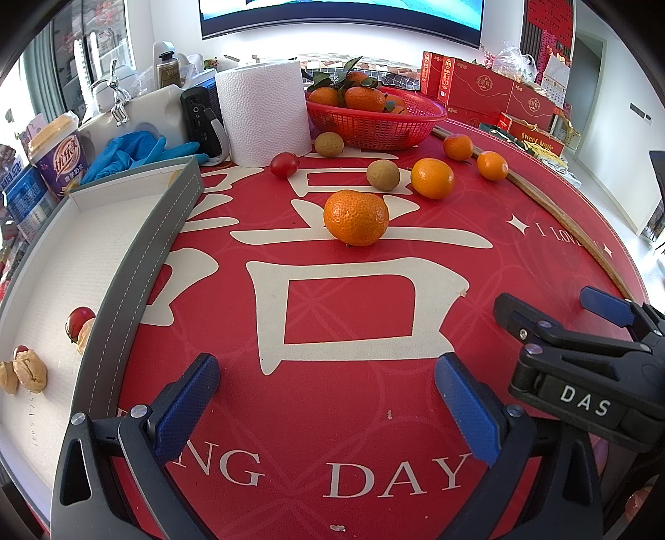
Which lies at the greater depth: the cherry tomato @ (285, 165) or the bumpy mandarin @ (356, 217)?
The cherry tomato.
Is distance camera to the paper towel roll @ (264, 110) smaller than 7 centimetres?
No.
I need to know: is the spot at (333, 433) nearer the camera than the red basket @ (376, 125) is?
Yes.
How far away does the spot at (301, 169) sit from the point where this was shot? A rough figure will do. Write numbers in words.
Twenty-two centimetres.
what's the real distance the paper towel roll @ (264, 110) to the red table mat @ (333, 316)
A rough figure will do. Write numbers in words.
Eighteen centimetres.
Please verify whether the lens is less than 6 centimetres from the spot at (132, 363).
No.
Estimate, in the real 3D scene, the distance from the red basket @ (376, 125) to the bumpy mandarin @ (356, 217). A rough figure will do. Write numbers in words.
Thirteen centimetres.
